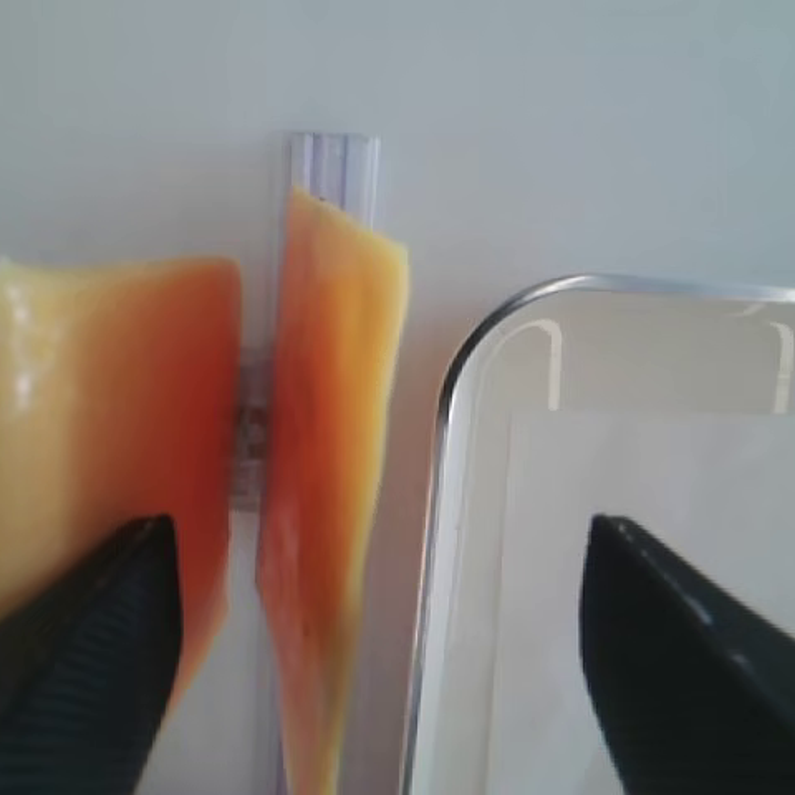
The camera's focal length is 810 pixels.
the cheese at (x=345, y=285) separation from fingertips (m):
0.042
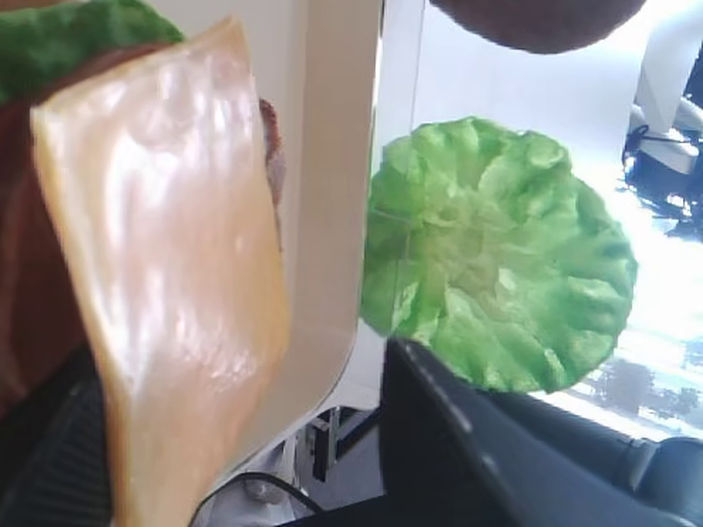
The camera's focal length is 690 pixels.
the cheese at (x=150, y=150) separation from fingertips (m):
0.042
